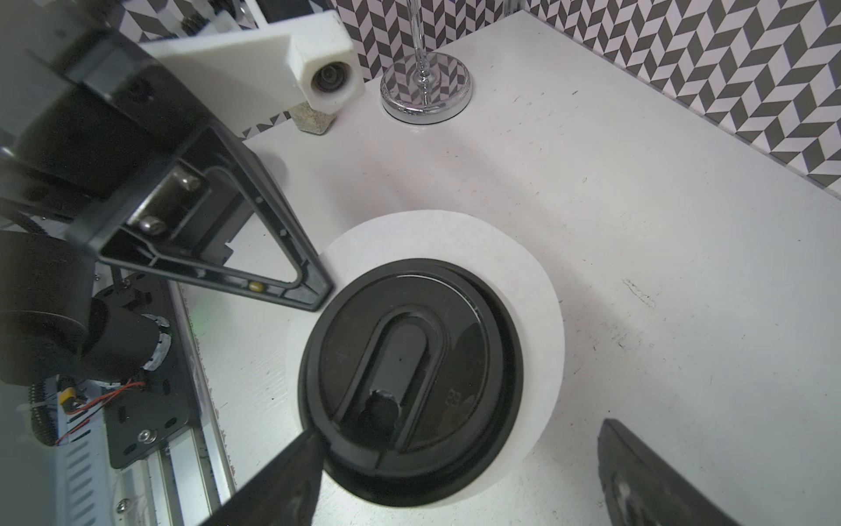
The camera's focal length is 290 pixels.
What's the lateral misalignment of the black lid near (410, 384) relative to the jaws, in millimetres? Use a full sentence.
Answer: In the left-right direction, the black lid near (410, 384) is displaced from the claw by 11 mm left.
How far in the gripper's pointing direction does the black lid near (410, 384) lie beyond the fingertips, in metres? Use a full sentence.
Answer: Along where the gripper points, the separation between its tips and the black lid near (410, 384) is 0.020 m.
